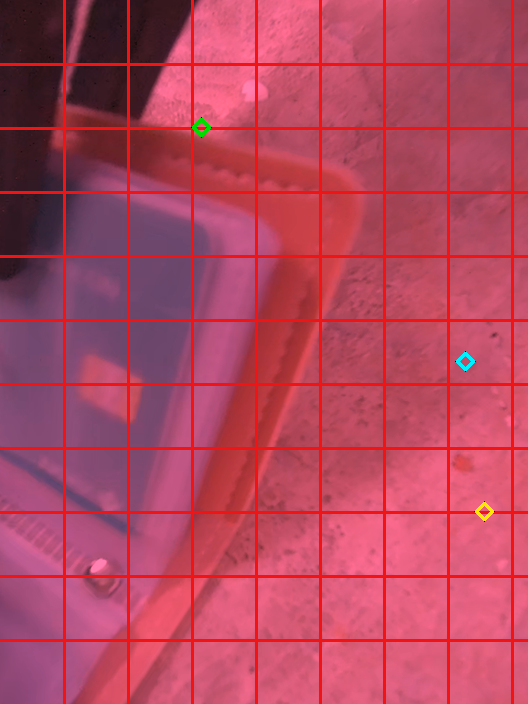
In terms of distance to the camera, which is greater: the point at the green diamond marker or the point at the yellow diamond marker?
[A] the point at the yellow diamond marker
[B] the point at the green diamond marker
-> [B] the point at the green diamond marker
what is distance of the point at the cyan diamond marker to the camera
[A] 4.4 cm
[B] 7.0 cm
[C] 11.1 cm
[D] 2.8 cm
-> [C] 11.1 cm
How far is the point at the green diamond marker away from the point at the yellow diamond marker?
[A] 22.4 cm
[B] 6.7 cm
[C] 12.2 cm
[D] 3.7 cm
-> [C] 12.2 cm
